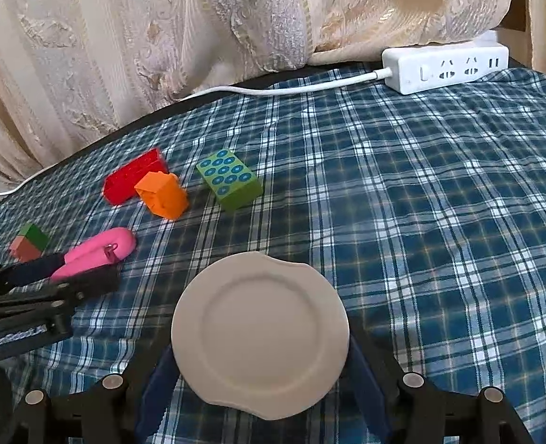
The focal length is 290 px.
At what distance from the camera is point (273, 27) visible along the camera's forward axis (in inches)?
10.40

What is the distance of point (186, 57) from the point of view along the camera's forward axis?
32.2 centimetres

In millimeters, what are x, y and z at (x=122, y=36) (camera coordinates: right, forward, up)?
(-198, 298, 255)

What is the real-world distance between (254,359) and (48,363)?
0.18m

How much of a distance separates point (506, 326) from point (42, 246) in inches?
15.79

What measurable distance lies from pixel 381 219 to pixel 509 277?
81 millimetres

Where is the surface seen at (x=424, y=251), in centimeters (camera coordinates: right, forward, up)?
(7.9, 13.7, -1.4)

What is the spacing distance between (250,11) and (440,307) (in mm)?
309

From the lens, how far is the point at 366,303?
0.13 meters

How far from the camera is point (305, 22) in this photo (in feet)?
0.85

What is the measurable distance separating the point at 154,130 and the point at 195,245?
0.809ft

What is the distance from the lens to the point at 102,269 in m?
0.17

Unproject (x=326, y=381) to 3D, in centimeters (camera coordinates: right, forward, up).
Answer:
(1.8, 8.7, -5.3)

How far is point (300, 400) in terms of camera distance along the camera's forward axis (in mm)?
84

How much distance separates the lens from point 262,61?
319mm

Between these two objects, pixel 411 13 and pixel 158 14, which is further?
pixel 158 14

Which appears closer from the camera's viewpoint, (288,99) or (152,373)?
(152,373)

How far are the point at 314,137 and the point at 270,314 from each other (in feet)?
0.57

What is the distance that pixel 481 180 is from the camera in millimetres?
156

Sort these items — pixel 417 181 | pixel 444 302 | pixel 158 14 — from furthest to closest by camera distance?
pixel 158 14
pixel 417 181
pixel 444 302

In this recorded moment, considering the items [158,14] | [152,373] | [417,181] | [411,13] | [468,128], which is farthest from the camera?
[158,14]

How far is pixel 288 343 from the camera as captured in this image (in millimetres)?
93

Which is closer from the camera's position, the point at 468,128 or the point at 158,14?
the point at 468,128
